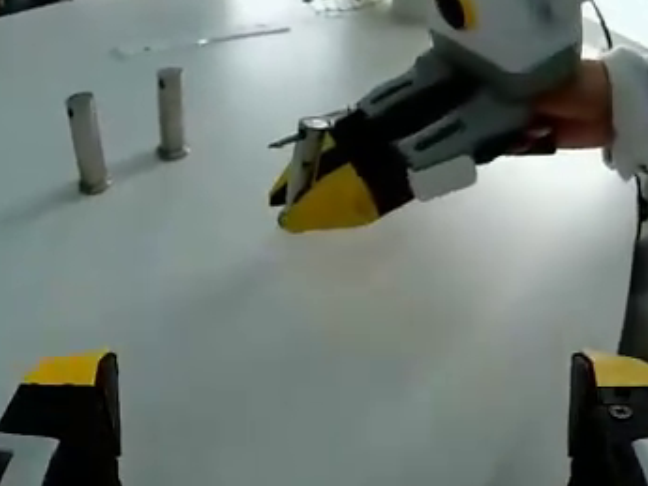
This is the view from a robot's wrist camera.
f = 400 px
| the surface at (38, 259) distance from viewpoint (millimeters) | 187 |
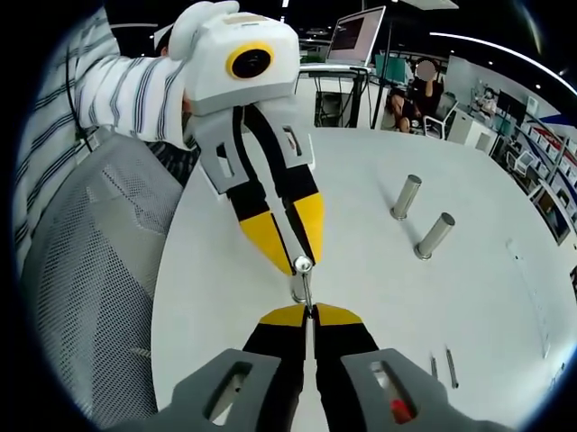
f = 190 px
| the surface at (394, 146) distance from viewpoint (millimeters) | 410 |
